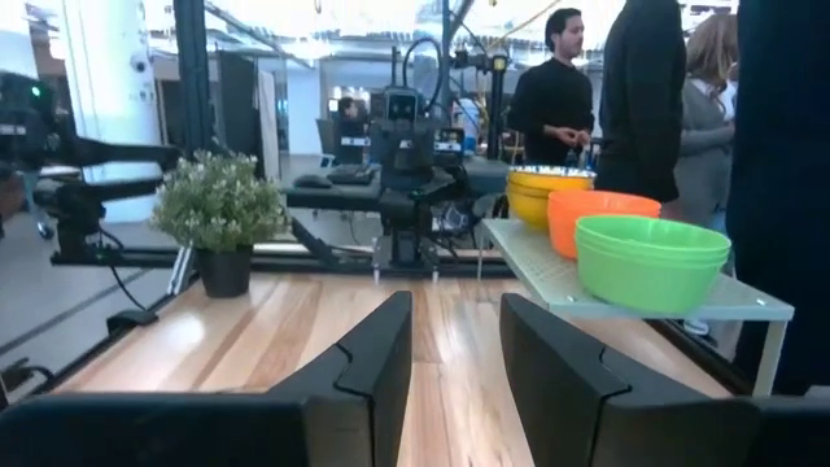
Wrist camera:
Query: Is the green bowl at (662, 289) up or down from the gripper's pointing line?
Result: down
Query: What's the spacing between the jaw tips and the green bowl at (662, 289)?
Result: 29.5 cm
